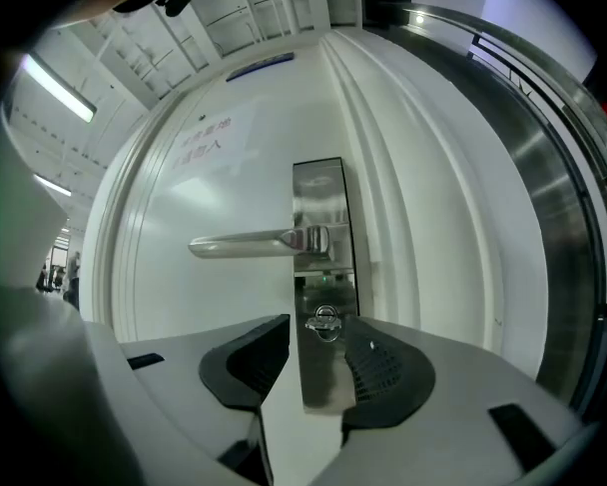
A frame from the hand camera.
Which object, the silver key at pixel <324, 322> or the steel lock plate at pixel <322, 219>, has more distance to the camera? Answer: The steel lock plate
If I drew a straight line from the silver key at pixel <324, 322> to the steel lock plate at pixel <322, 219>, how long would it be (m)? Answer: About 0.110 metres
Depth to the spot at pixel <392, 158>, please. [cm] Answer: About 13.6 centimetres
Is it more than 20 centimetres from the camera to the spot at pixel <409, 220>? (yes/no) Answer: No
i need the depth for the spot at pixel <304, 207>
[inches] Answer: About 7.1 inches
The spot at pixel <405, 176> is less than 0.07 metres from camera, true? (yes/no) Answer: No
